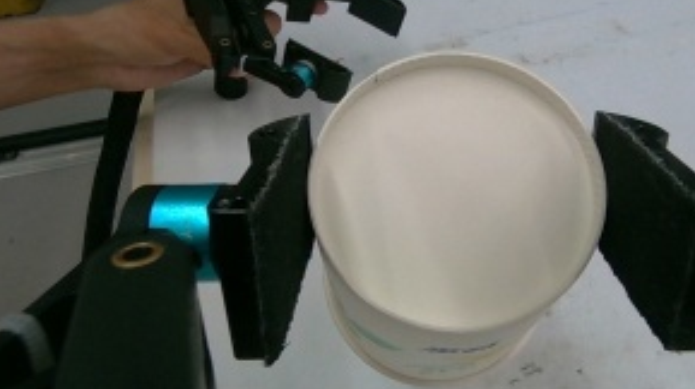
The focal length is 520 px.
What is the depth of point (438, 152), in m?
0.096
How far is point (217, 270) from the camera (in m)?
0.075
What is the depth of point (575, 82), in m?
0.386
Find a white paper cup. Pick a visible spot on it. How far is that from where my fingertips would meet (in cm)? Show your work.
Where the fingertips would meet: at (451, 212), depth ≈ 11.2 cm
White paper cup: at (458, 183), depth ≈ 9.4 cm
Forward = object depth − fingertip depth = 9.4 − 11.2 = -1.8 cm
Right of the fingertips ≈ 0.0 cm
Down from the fingertips ≈ -0.6 cm
Total distance = √(forward² + right² + down²) = √((-1.8)² + 0.0² + (-0.6)²) = 1.9 cm
